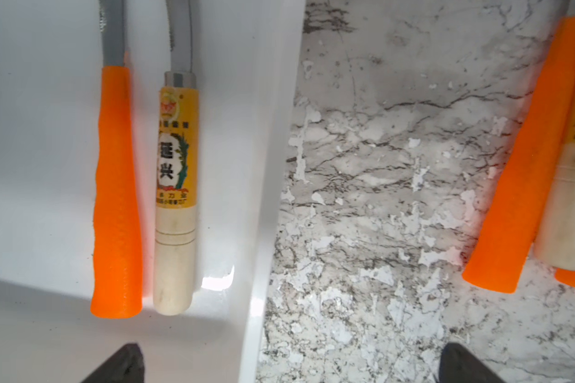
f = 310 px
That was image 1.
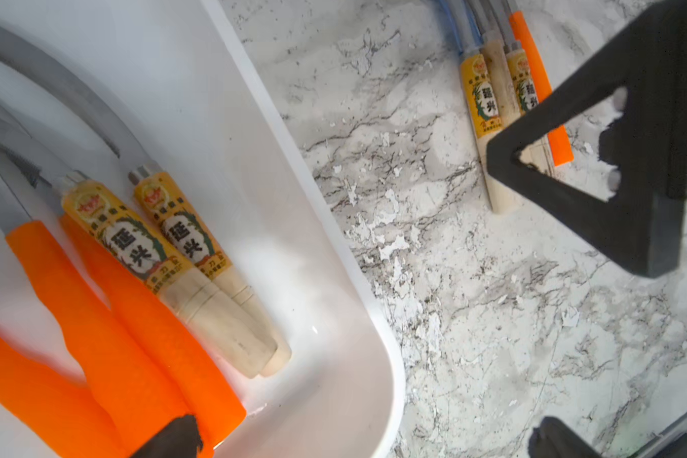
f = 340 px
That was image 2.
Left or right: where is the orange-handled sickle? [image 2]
left

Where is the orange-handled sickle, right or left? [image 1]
right

